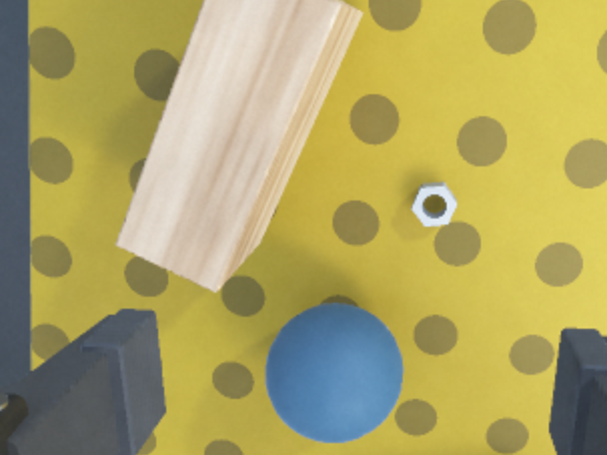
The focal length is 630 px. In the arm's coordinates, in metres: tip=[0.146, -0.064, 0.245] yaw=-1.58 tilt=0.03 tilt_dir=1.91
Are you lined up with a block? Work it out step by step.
Block: pixel (235, 117)
Going straight down, the gripper lands at: (401, 189)
Gap right in the image ≈ -0.050 m
Gap up in the image ≈ 0.035 m
Image right, in the arm's axes = (cos(yaw), sin(yaw)) = (cos(-1.58), sin(-1.58)) = (-0.009, -1.000)
Image up, in the arm's axes = (-sin(yaw), cos(yaw)) = (1.000, -0.009)
Move = gap right · image right + gap up · image up = -0.050 · (-0.009, -1.000) + 0.035 · (1.000, -0.009) = (0.035, 0.050) m
New position = tip + move = (0.146, -0.064) + (0.035, 0.050) = (0.181, -0.014) m
Distance to move = √(0.035² + 0.050²) = 0.061 m
Lined up (within 0.02 m)? 0.061 ≥ 0.02, so no
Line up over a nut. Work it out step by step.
Nut: pixel (443, 213)
Going straight down, the gripper lands at: (401, 189)
Gap right in the image ≈ 0.018 m
Gap up in the image ≈ -0.008 m
Image right, in the arm's axes = (cos(yaw), sin(yaw)) = (cos(-1.58), sin(-1.58)) = (-0.009, -1.000)
Image up, in the arm's axes = (-sin(yaw), cos(yaw)) = (1.000, -0.009)
Move = gap right · image right + gap up · image up = 0.018 · (-0.009, -1.000) + (-0.008) · (1.000, -0.009) = (-0.008, -0.018) m
New position = tip + move = (0.146, -0.064) + (-0.008, -0.018) = (0.138, -0.082) m
Distance to move = √((-0.008)² + (-0.018)²) = 0.01970 m
Lined up already (within 0.02 m)? 0.01970 < 0.02, so yes
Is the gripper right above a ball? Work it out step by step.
Ball: pixel (333, 373)
Going straight down, the gripper lands at: (401, 189)
Gap right in the image ≈ -0.020 m
Gap up in the image ≈ -0.058 m
Image right, in the arm's axes = (cos(yaw), sin(yaw)) = (cos(-1.58), sin(-1.58)) = (-0.009, -1.000)
Image up, in the arm's axes = (-sin(yaw), cos(yaw)) = (1.000, -0.009)
Move = gap right · image right + gap up · image up = -0.020 · (-0.009, -1.000) + (-0.058) · (1.000, -0.009) = (-0.058, 0.021) m
New position = tip + move = (0.146, -0.064) + (-0.058, 0.021) = (0.088, -0.043) m
Distance to move = √((-0.058)² + 0.021²) = 0.062 m
Lined up (within 0.02 m)? 0.062 ≥ 0.02, so no
